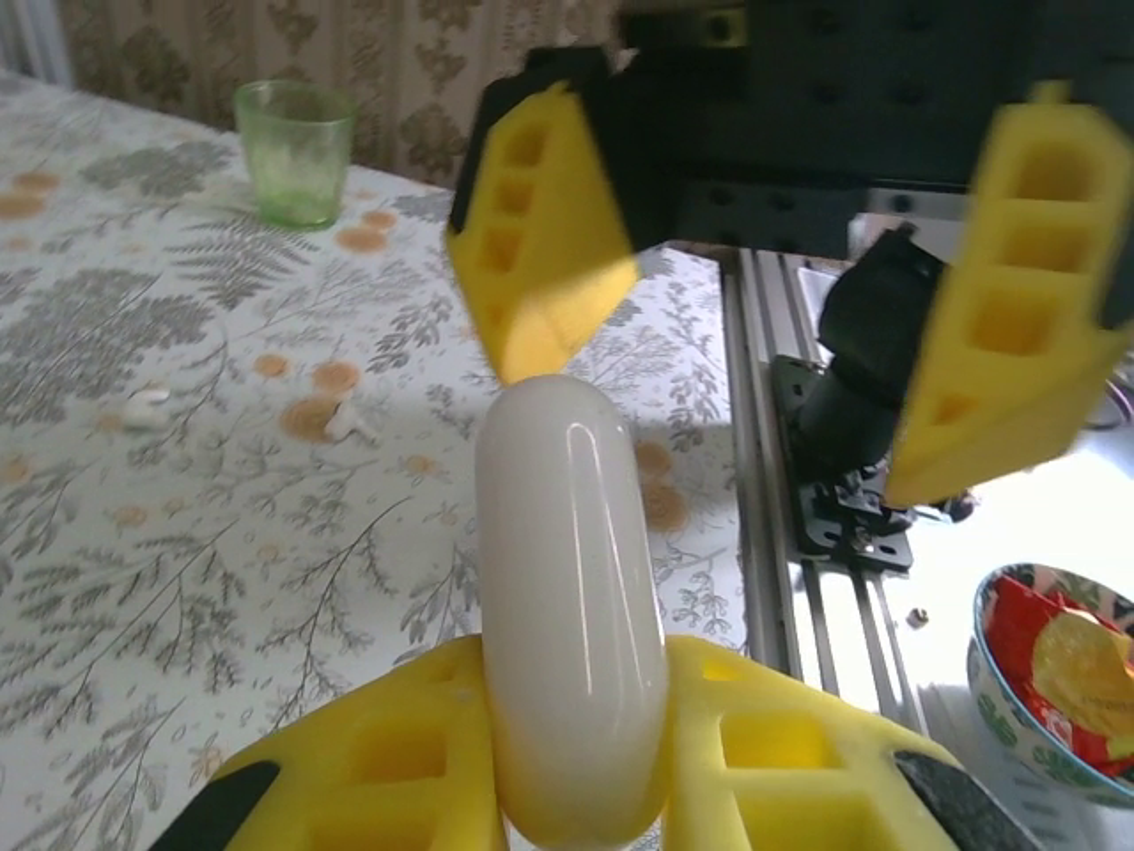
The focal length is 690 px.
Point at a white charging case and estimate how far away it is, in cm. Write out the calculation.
Pixel: (567, 605)
Endpoints: (482, 618), (657, 603)
Size in pixels = sqrt((657 - 482)^2 + (618 - 603)^2) = 176 px
True size ≈ 2.0 cm
Distance = focal length * true size / size in pixels = 690 * 2.0 / 176 = 7.8 cm
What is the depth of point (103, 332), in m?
0.413
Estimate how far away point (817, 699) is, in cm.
7.2
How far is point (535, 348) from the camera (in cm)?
15.1
